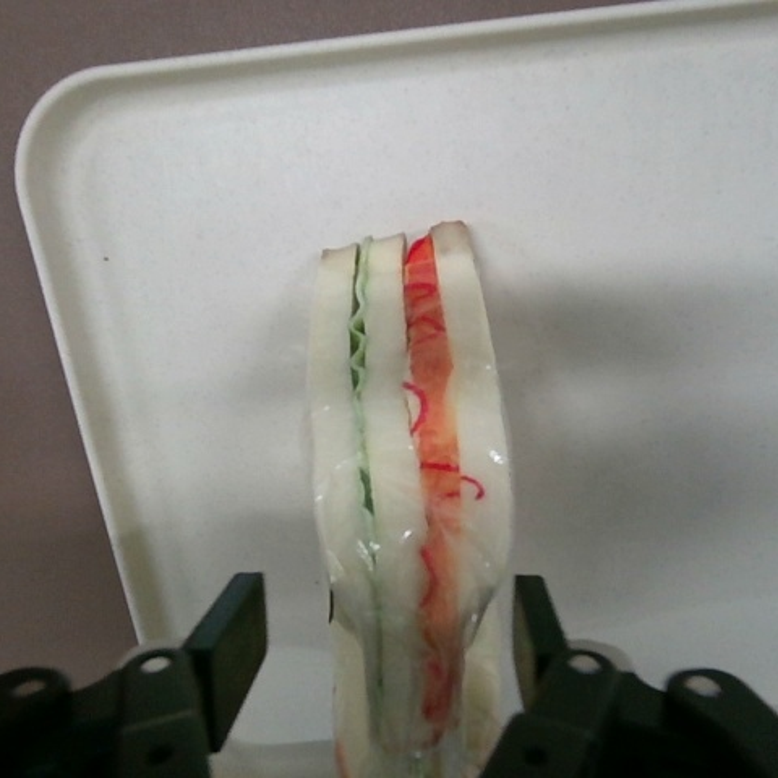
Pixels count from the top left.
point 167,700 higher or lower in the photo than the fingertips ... lower
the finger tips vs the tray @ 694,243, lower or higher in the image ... lower
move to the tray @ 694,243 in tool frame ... 9.3 cm to the right, 9.4 cm up, 5.1 cm forward
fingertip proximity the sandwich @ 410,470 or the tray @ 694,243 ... the sandwich
